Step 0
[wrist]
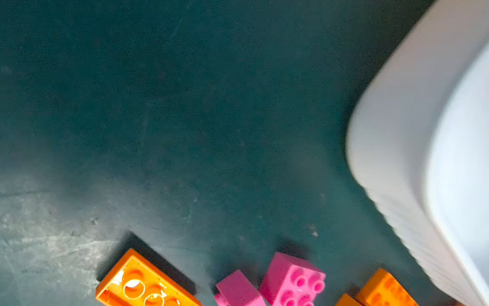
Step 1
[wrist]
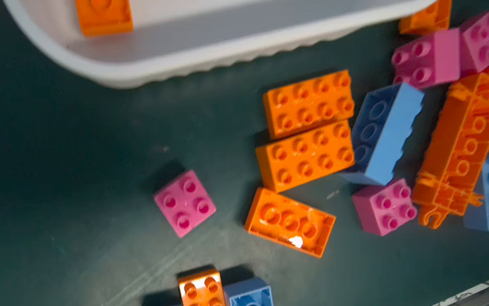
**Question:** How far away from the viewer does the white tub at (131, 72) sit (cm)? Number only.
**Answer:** 12.3

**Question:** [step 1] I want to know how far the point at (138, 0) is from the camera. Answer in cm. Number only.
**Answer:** 19.0

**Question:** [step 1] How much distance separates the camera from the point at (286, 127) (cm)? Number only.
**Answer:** 22.1

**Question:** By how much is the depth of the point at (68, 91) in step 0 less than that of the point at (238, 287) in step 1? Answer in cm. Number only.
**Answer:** 7.5

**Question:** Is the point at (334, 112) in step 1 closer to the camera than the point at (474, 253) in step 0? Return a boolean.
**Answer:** True

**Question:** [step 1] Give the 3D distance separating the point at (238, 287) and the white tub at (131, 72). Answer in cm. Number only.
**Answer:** 15.7

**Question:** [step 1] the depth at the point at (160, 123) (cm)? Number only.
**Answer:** 19.6

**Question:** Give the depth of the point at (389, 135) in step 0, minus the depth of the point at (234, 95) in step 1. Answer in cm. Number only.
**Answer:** -4.6

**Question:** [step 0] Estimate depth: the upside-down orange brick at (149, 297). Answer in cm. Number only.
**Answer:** 15.7

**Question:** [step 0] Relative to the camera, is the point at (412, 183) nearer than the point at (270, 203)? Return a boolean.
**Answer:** True

